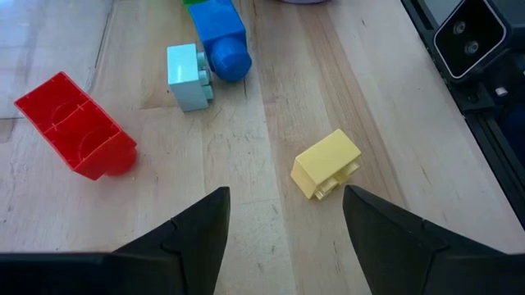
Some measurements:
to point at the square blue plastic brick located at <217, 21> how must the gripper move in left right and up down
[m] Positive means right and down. -0.043, -0.077
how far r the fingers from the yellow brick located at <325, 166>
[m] 0.039
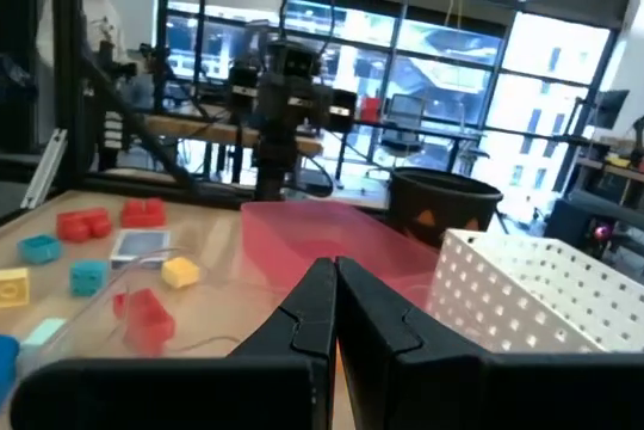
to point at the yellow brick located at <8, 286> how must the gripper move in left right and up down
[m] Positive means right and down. -0.293, 0.137
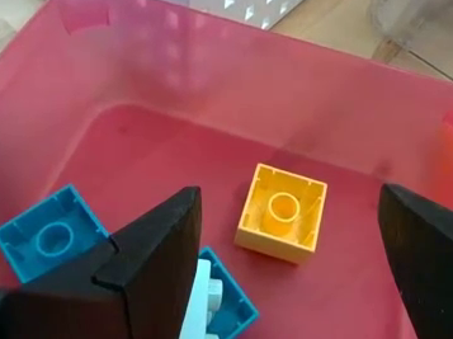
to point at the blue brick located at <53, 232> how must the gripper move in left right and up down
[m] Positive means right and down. -0.088, 0.036
